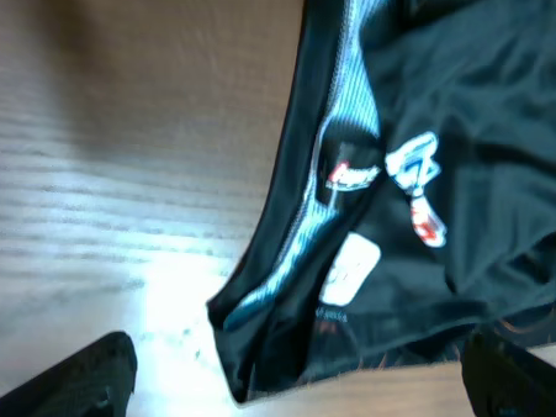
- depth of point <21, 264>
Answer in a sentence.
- Seen from the camera, point <21, 264> lies at a depth of 16.4 cm.
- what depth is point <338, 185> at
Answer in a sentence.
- As far as I can tell, point <338, 185> is 17.9 cm from the camera.
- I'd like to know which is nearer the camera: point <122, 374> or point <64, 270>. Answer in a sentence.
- When point <122, 374> and point <64, 270> are compared by distance to the camera, the closer is point <122, 374>.
